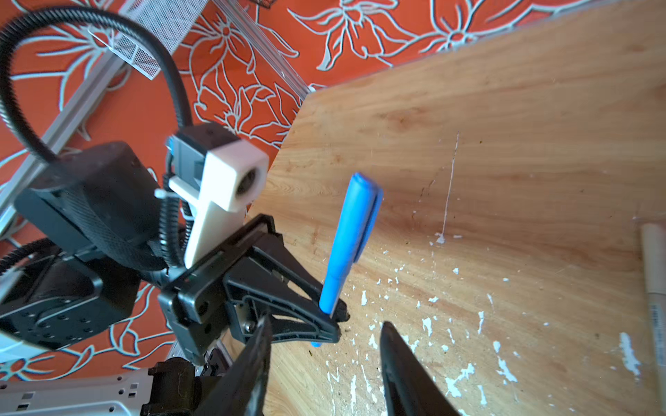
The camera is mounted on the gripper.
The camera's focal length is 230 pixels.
Question: What distance separates the blue cap at x=355, y=216 from the camera in inches? Round it. Format: JSON
Answer: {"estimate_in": 4}

Question: How much distance separates the camera from the spot at x=275, y=273 in inches? Round it. Format: JSON
Answer: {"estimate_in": 7}

Question: What is the depth value of the spot at x=301, y=26 in inches? Round it. Format: JSON
Answer: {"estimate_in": 25}

Question: Along the viewing direction, how far away is the spot at x=592, y=343 in inches? Round it. Format: JSON
Answer: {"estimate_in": 8}

Question: Tell which is farther away: the spot at x=543, y=387 or the spot at x=543, y=95. Format: JSON
Answer: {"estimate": "spot at x=543, y=95"}

